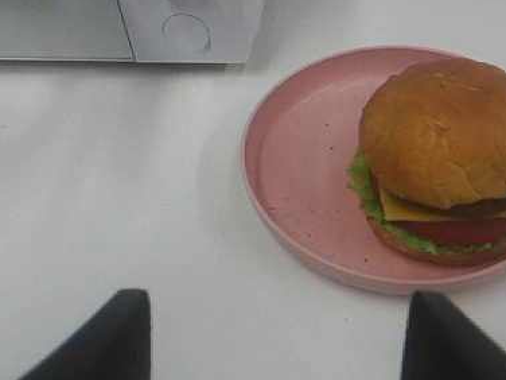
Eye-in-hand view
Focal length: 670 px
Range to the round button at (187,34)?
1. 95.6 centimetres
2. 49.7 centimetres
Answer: 2
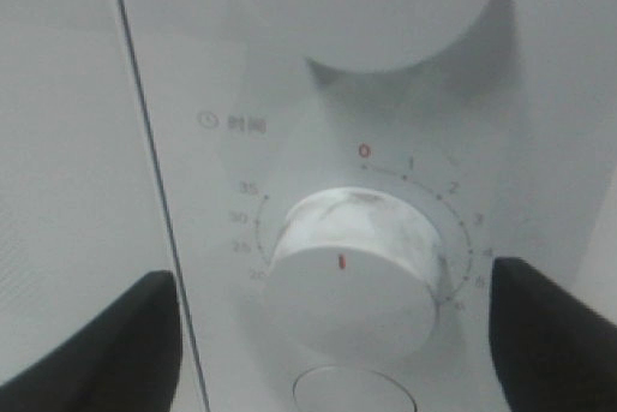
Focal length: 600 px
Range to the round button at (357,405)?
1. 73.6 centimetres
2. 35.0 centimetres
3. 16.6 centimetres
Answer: 3
